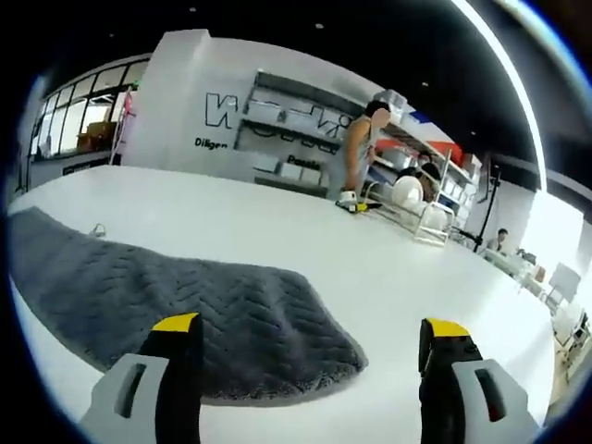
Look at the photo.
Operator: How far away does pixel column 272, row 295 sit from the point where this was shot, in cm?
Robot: Close to 19.6 centimetres.
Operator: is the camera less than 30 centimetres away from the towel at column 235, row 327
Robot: Yes.
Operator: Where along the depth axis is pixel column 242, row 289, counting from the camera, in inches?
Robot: I'd say 7.7 inches.
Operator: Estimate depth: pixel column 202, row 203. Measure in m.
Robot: It's roughly 0.453 metres from the lens.
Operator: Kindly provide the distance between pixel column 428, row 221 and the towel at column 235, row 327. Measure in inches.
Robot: Best guess: 31.0 inches.
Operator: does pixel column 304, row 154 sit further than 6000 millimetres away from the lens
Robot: No.
